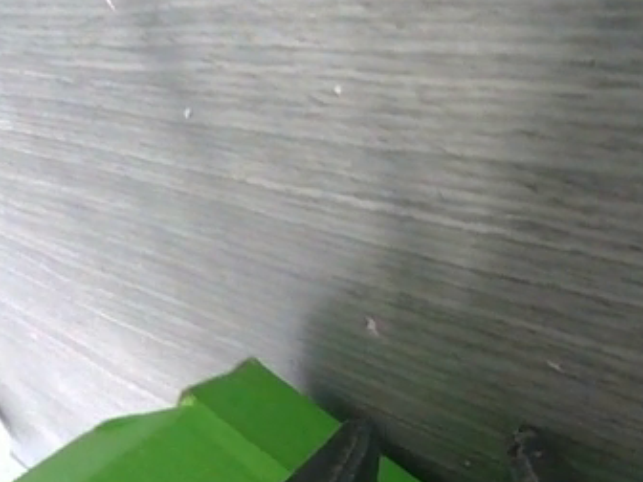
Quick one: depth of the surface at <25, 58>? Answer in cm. 21.4 centimeters
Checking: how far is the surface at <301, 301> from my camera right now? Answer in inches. 7.0 inches
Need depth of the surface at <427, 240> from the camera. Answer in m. 0.134 meters
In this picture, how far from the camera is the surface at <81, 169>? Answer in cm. 22.9 centimeters
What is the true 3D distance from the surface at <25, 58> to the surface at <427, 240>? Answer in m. 0.125 meters
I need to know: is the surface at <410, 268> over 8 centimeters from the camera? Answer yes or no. yes
